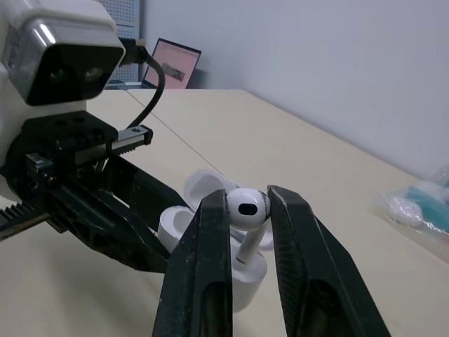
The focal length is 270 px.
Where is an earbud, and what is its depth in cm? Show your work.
Pixel: (248, 203)
Edges: (248, 188), (248, 230)
Apparent size = 230 - 188 = 42 px
Physical size ≈ 1.5 cm
Distance from the camera = focal length × physical size / apparent size = 270 × 1.5 / 42 = 9.6 cm
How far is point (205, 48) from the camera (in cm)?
98.3
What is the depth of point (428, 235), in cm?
37.2
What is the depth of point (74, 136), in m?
0.134
